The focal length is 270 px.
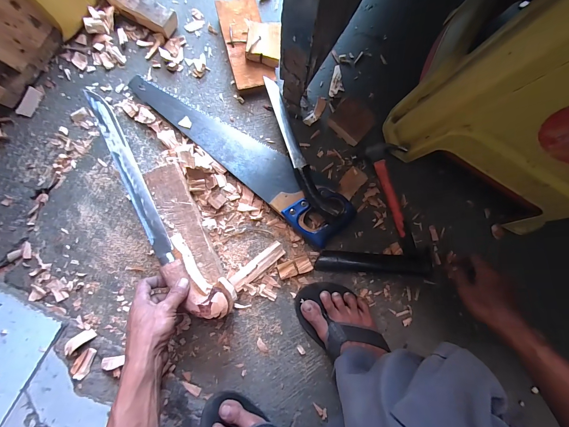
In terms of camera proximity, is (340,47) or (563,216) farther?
(340,47)

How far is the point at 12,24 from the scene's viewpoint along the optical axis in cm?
45.2

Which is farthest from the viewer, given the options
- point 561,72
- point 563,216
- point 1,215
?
point 1,215

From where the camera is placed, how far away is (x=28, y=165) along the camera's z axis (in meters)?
0.525

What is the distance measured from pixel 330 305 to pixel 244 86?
0.442m

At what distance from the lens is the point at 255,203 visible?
530 millimetres

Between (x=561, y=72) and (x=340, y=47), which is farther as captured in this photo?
(x=340, y=47)

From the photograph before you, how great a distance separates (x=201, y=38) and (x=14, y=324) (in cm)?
62.5

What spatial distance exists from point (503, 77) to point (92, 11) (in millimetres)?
697

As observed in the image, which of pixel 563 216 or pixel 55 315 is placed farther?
pixel 55 315

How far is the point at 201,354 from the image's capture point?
0.524 metres

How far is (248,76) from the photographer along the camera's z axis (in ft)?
1.676

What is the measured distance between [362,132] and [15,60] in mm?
633

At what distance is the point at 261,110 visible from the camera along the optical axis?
1.782 ft

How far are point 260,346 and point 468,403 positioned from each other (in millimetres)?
431

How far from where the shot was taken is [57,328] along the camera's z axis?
1.663 feet

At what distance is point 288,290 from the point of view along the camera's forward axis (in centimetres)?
53.1

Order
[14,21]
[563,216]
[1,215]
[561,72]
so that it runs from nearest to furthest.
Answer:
[561,72]
[563,216]
[14,21]
[1,215]

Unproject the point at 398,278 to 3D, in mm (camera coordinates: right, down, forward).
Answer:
(227, 127, 530)

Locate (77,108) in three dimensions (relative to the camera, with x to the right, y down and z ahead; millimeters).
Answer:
(-396, -202, 531)

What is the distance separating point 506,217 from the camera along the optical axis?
1.725 feet

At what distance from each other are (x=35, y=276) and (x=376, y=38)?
798 millimetres

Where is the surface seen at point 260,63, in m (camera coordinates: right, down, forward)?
(-0.044, -0.284, 0.508)
